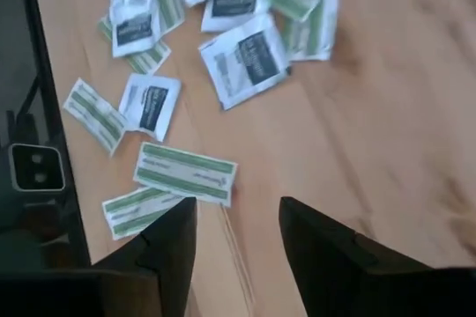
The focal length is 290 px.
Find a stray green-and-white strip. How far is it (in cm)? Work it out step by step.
Position in the image: (183, 173)
Edge pixels: (180, 195), (190, 153)
Span in pixels = √((190 - 180)² + (195 - 153)²) = 43 px
Actual span ≈ 3.3 cm
Depth = focal length · actual span / span in pixels = 290 · 3.3 / 43 = 22.3 cm
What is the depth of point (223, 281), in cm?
19.6
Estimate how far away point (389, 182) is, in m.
0.161
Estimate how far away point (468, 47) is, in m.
0.152
